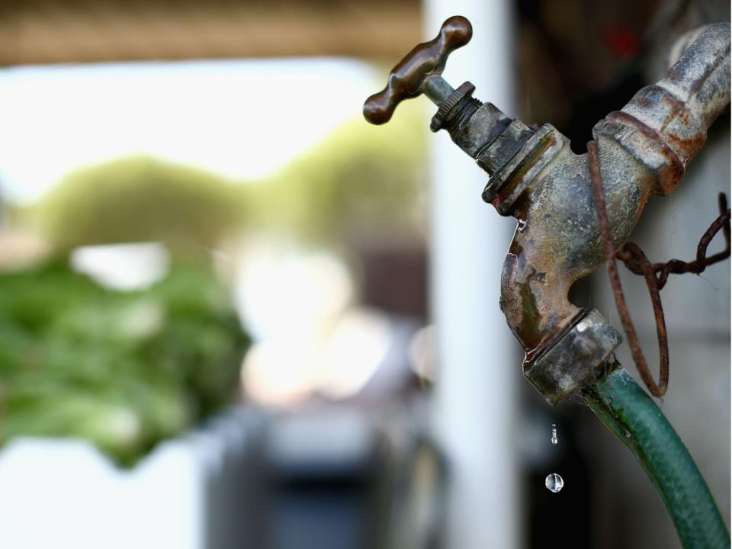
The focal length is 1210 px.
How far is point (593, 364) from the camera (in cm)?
44.4
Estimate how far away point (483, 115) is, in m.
0.45
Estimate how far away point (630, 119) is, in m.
0.45
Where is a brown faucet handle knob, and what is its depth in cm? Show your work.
Position in the image: (417, 69)
Edge pixels: (367, 120), (467, 20)
Apparent span = sqrt((467 - 367)^2 + (120 - 20)^2) = 141 px
Physical span: about 5.2 cm
Depth = focal length * physical span / apparent span = 1210 * 5.2 / 141 = 44.6 cm
